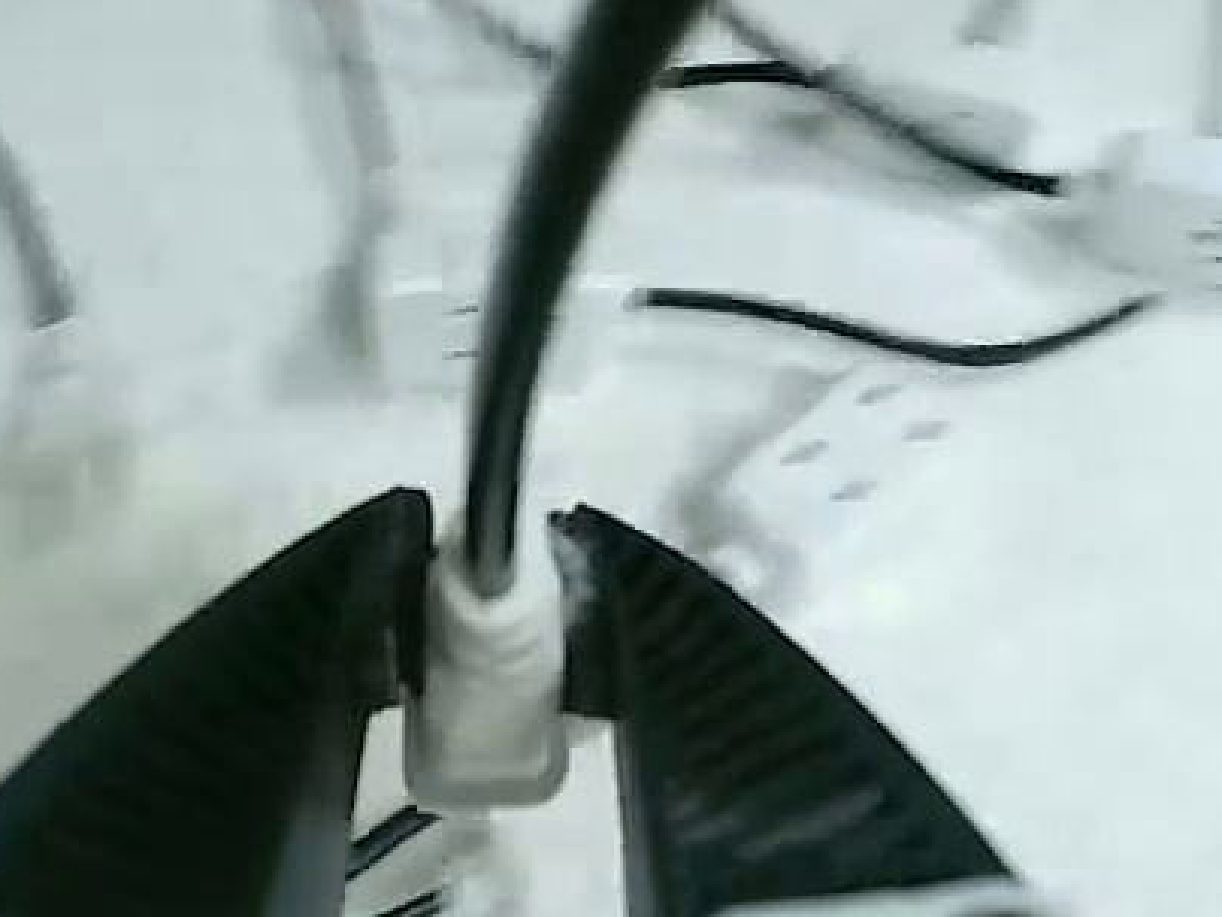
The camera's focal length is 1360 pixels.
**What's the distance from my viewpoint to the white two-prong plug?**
around 12 centimeters

